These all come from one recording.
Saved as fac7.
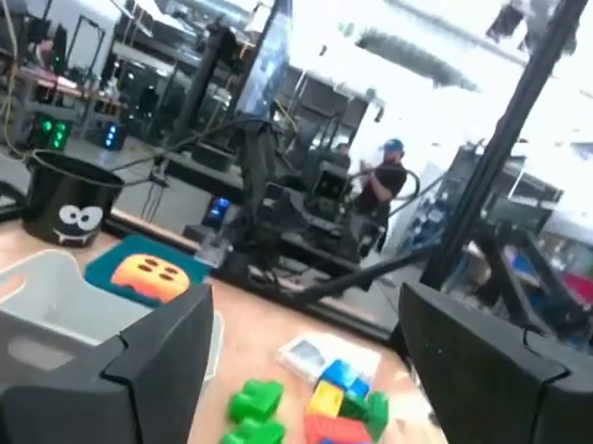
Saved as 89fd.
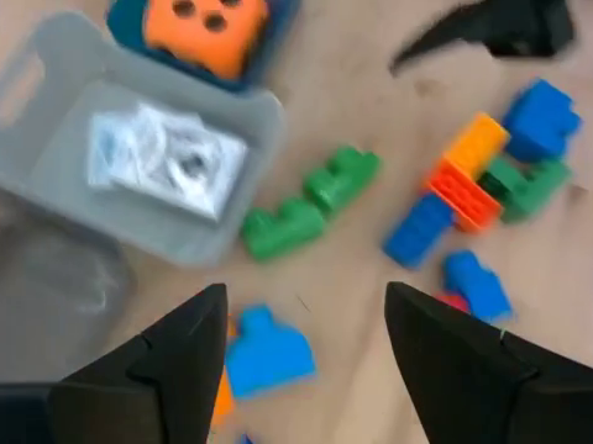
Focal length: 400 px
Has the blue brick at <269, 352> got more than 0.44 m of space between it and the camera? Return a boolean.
false
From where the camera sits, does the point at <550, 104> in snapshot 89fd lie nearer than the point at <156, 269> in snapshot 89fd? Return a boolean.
false
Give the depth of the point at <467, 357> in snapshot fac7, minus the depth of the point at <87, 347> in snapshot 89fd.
-0.22 m
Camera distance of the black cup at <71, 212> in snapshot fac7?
0.52 m
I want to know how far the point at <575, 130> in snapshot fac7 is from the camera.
4.04 m
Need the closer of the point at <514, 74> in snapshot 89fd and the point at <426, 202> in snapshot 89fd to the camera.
the point at <426, 202> in snapshot 89fd
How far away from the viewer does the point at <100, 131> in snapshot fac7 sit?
4.05 m
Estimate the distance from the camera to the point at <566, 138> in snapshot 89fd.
0.39 m
